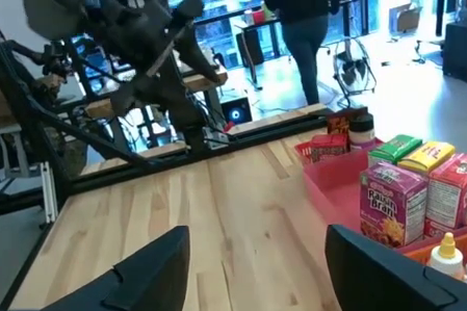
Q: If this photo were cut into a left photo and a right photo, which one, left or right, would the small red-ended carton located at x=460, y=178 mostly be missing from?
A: Left
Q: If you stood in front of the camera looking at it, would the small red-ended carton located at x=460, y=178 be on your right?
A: No
